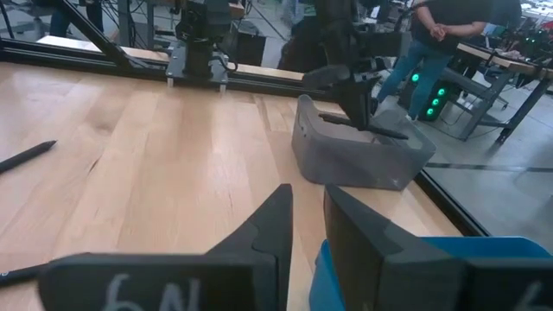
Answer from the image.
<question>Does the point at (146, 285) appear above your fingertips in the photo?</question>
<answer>No.</answer>
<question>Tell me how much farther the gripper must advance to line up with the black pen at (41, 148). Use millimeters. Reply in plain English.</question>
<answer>The approach-axis offset between the TCP and the black pen at (41, 148) is 222 mm.</answer>
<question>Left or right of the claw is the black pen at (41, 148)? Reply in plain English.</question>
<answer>Measured against the claw, the black pen at (41, 148) lies left.</answer>
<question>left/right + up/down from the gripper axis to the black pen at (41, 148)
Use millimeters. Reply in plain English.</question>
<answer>To line the gripper up with the black pen at (41, 148) in its own frame, it should move 298 mm to the left and 56 mm down.</answer>
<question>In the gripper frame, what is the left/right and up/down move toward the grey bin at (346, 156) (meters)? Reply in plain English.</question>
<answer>The sideways and vertical offset from the gripper's axis to the grey bin at (346, 156) is 0.08 m to the right and 0.08 m down.</answer>
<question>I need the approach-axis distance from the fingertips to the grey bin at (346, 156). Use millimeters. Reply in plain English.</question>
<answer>In the gripper's forward direction, the gap from the tips to the grey bin at (346, 156) measures 263 mm.</answer>
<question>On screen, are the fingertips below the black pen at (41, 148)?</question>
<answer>Yes.</answer>
